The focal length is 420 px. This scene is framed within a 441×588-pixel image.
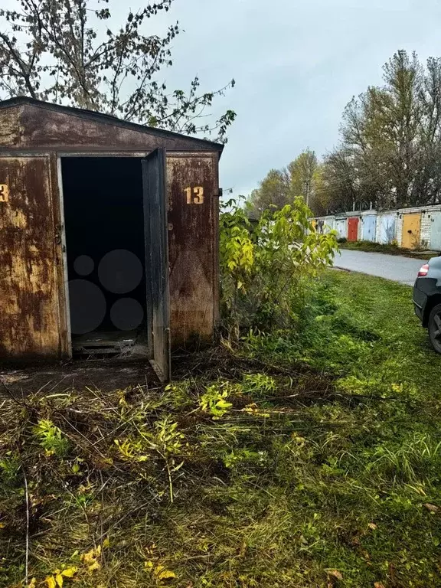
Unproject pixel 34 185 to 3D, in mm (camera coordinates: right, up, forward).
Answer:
(-2092, 1221, 4785)

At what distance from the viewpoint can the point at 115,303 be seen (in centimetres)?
885

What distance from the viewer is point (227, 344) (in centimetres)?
521

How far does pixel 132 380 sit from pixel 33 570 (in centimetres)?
244

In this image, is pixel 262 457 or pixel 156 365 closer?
pixel 262 457

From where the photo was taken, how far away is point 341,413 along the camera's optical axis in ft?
12.0

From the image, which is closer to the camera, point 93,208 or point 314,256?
point 314,256

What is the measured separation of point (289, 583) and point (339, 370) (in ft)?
9.77

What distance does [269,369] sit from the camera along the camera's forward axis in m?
4.66

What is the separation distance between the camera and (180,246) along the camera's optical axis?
5.16m

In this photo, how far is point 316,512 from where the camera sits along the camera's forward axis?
2.41 m

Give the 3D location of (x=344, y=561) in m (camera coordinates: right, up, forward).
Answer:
(0.61, -1.30, 2.07)

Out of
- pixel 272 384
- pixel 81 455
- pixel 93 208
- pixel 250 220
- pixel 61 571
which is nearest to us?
pixel 61 571

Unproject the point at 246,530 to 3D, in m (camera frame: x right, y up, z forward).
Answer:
(0.14, -1.26, 2.26)

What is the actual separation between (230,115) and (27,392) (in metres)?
12.1

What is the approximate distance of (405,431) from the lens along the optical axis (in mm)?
3350

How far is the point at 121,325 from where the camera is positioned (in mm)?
7020

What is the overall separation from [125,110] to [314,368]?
45.0 ft

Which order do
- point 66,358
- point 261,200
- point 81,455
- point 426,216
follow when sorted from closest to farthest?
point 81,455
point 66,358
point 426,216
point 261,200

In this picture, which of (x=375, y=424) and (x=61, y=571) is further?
(x=375, y=424)

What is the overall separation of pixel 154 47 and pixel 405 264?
42.5 ft

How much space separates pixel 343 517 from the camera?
2.37 metres

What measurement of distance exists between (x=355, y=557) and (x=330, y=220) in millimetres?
38287
